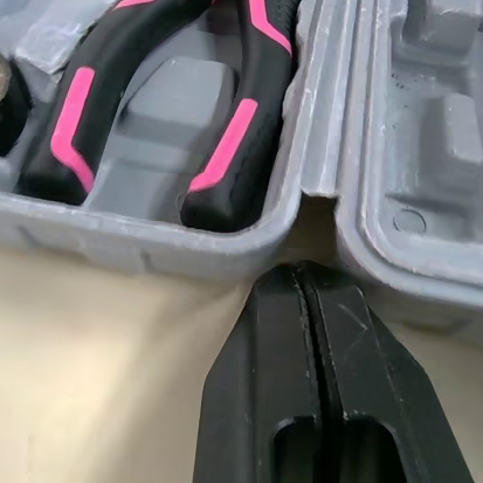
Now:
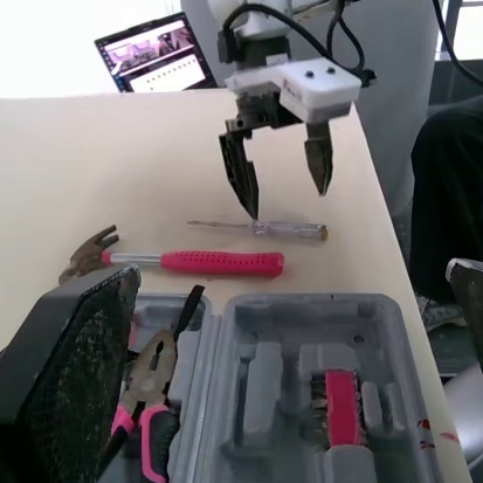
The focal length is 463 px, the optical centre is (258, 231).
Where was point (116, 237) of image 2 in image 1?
out of view
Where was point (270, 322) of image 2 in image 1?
out of view
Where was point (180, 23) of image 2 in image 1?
out of view
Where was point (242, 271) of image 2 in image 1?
out of view
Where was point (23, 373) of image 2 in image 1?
on the gripper
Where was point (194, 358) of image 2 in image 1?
out of view
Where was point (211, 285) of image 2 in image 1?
out of view
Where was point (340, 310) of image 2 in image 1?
out of view
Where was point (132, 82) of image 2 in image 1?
out of view
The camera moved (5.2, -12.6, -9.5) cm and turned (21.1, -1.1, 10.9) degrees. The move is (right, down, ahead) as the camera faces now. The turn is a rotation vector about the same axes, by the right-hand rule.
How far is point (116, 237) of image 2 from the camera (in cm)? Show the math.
In image 1: out of view, so can't triangulate
Depth by eye ≈ 40.7 cm
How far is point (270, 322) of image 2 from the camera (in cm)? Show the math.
In image 1: out of view, so can't triangulate
Depth by eye ≈ 30.9 cm
